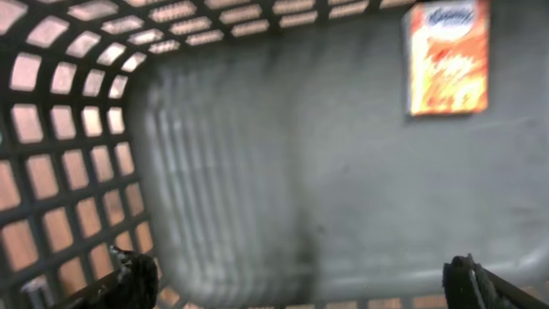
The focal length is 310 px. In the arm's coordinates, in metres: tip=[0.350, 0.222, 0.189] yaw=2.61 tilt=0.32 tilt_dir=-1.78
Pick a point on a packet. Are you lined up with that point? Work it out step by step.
Packet: pixel (448, 55)
Where the gripper would land: (322, 175)
Error right in the image ≈ 0.087 m
Error up in the image ≈ 0.093 m
Image right, in the arm's axes = (cos(yaw), sin(yaw)) = (cos(2.61), sin(2.61)) = (-0.862, 0.507)
Image up, in the arm's axes = (-sin(yaw), cos(yaw)) = (-0.507, -0.862)
Move = error right × image right + error up × image up = 0.087 × (-0.862, 0.507) + 0.093 × (-0.507, -0.862) = (-0.122, -0.036) m
Goal = tip + move = (0.350, 0.222) + (-0.122, -0.036) = (0.228, 0.186) m
Length of the move = √((-0.122)² + (-0.036)²) = 0.127 m
Lined up (within 0.02 m)? 0.127 ≥ 0.02, so no
